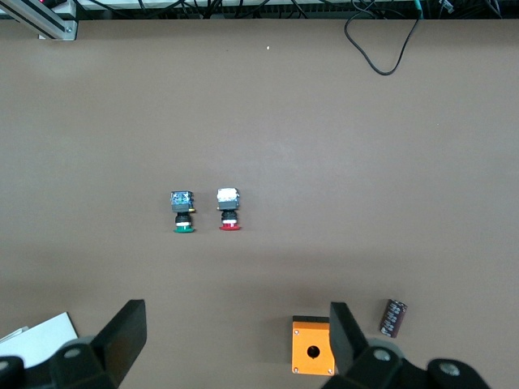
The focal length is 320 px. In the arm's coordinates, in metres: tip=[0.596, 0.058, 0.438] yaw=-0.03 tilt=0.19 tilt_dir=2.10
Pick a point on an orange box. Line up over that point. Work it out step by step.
Orange box: at (312, 356)
Going straight down, the gripper lands at: (277, 236)
Gap right in the image ≈ 0.060 m
Gap up in the image ≈ -0.204 m
Image right, in the arm's axes = (cos(yaw), sin(yaw)) = (cos(-0.03), sin(-0.03)) = (1.000, -0.030)
Image up, in the arm's axes = (-sin(yaw), cos(yaw)) = (0.030, 1.000)
Move = gap right * image right + gap up * image up = 0.060 * (1.000, -0.030) + (-0.204) * (0.030, 1.000) = (0.054, -0.206) m
New position = tip + move = (0.596, 0.058) + (0.054, -0.206) = (0.650, -0.148) m
Distance to move = sqrt(0.054^2 + (-0.206)^2) = 0.213 m
Lined up before moving (within 0.02 m)? 0.213 >= 0.02, so no
